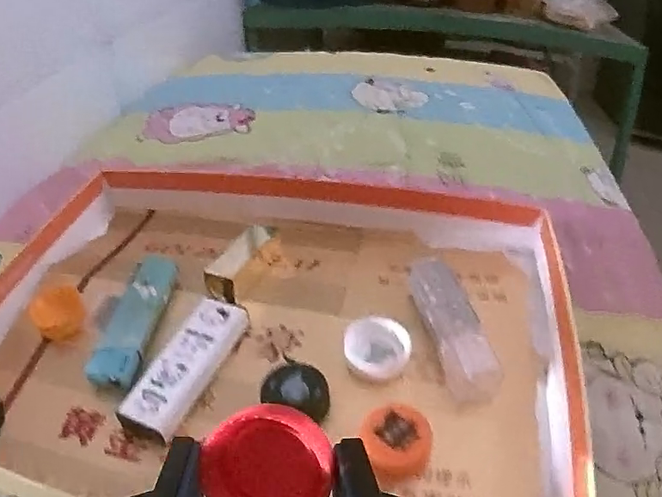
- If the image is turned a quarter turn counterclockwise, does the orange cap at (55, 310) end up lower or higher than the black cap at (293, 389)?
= lower
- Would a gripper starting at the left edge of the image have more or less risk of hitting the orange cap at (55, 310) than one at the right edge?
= more
